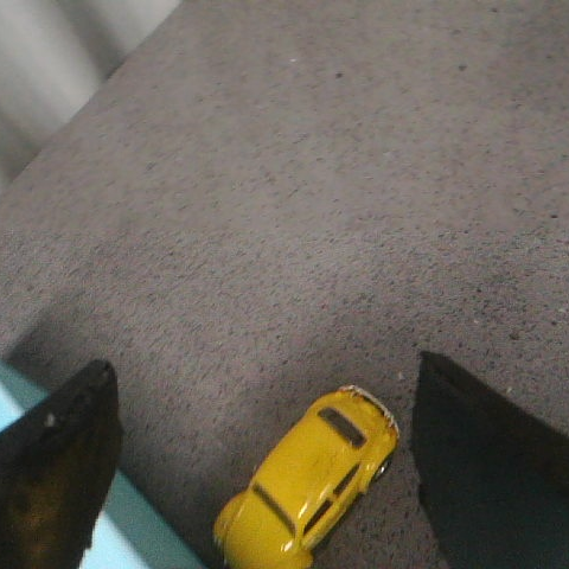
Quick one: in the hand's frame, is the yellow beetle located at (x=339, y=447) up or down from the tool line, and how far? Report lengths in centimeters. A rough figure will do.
11 centimeters down

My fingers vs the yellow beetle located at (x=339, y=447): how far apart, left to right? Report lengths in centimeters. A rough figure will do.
4 centimeters right

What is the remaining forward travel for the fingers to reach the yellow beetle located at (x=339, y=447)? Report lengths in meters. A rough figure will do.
~0.13 meters

